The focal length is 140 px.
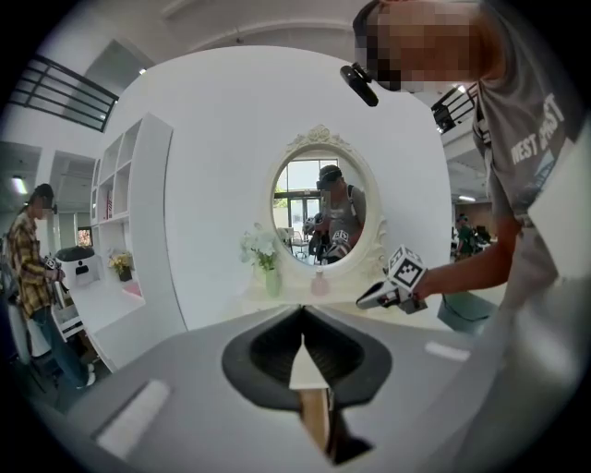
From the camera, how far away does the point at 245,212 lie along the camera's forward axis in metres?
0.661

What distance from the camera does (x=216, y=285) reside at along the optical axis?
723mm

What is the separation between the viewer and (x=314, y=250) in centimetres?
68.0

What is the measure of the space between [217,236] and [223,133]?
1.921ft

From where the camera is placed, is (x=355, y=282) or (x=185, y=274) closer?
(x=355, y=282)

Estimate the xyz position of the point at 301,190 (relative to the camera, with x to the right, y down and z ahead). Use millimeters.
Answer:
(18, -223, 659)

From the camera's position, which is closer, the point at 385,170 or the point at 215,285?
the point at 385,170

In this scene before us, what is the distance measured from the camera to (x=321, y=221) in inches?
26.49

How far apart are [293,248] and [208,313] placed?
725mm

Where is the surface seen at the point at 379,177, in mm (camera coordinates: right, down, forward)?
(412, -298, 619)

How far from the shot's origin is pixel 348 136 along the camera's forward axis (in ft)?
1.969

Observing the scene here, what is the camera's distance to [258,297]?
0.566 m

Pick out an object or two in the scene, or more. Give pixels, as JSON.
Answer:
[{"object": "bystander", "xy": [32, 255]}]

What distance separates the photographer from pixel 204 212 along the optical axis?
26.88 inches

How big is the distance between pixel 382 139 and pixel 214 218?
1.014m

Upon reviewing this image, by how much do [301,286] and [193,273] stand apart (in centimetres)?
66.9

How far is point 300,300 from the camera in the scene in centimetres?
54.7
